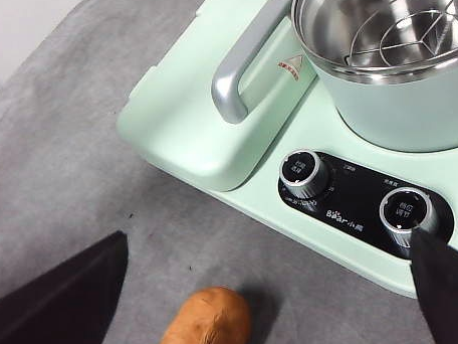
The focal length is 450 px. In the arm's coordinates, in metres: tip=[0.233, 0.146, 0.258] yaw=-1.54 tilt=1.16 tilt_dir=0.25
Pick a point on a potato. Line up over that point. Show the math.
Potato: pixel (202, 334)
Spot straight below the gripper: below the picture
Gap right in the picture: about -0.143 m
Gap up in the picture: about 0.053 m
Picture right, in the arm's axes = (cos(yaw), sin(yaw)) = (cos(-1.54), sin(-1.54)) = (0.031, -1.000)
Picture up, in the arm's axes = (-sin(yaw), cos(yaw)) = (1.000, 0.031)
Move = gap right * picture right + gap up * picture up = -0.143 * (0.031, -1.000) + 0.053 * (1.000, 0.031) = (0.049, 0.145) m
New position = tip + move = (0.233, 0.146) + (0.049, 0.145) = (0.282, 0.291) m
Length of the move = sqrt(0.049^2 + 0.145^2) = 0.153 m
Already lined up (within 0.02 m)? 0.153 >= 0.02, so no
